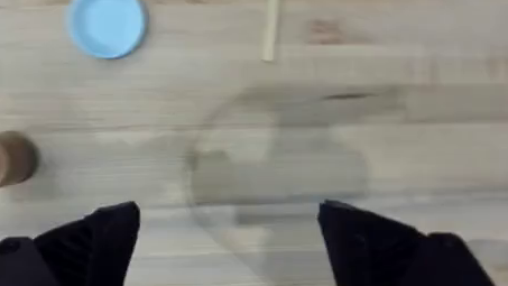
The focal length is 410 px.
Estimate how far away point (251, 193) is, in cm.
47.5
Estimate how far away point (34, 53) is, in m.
0.45
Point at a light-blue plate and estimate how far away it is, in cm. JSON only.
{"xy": [107, 14], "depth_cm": 44.1}
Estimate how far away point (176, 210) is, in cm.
47.5
